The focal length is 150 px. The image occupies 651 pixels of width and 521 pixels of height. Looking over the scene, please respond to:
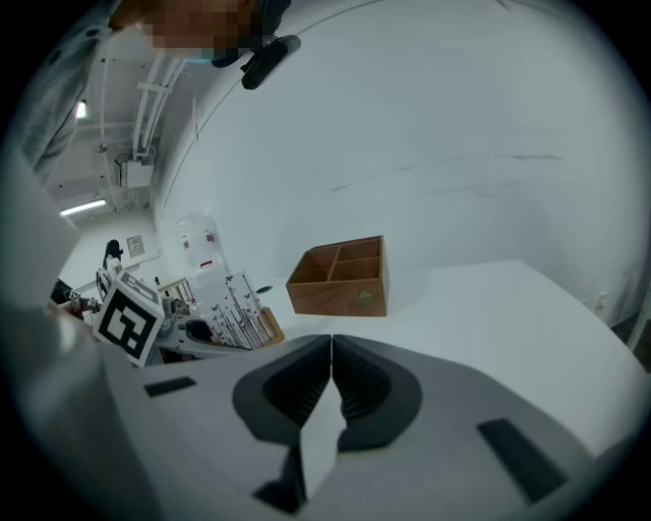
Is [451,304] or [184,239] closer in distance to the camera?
[451,304]

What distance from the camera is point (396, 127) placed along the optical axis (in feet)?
1.44

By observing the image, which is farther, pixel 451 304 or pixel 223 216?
pixel 223 216

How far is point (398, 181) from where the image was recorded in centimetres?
50.2

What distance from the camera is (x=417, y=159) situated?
0.45m

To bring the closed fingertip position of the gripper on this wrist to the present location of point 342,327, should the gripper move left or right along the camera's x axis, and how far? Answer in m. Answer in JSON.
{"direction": "right", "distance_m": 0.032}

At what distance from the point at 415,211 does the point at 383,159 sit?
0.745 feet

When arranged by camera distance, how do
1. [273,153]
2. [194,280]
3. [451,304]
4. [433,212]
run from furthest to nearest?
[194,280] > [273,153] > [433,212] > [451,304]

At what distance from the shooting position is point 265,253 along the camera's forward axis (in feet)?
3.02

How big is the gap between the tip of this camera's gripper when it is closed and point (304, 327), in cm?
18.9

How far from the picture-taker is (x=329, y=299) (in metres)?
0.28

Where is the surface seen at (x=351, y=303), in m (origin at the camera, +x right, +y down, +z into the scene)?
(0.041, 0.077, 0.263)

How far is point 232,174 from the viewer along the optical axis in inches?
34.30

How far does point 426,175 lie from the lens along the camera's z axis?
17.75 inches

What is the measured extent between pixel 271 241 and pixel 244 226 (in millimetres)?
263

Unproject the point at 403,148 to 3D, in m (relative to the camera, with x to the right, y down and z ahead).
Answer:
(0.274, -0.408, 0.454)

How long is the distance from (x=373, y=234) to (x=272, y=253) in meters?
0.60

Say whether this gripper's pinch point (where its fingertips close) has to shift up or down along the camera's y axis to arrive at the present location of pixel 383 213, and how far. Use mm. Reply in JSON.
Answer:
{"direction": "up", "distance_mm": 234}

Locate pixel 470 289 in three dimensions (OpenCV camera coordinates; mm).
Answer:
(282, 58, 238)

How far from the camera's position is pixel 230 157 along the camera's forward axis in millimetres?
841

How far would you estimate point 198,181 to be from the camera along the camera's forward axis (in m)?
1.12

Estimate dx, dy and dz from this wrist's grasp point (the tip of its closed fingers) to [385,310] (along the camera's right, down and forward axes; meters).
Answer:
(0.103, 0.033, 0.136)

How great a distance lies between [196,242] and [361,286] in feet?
4.63

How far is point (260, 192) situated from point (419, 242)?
2.758ft

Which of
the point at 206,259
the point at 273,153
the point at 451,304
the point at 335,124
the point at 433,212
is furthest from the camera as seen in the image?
the point at 206,259

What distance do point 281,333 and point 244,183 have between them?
95.7 centimetres
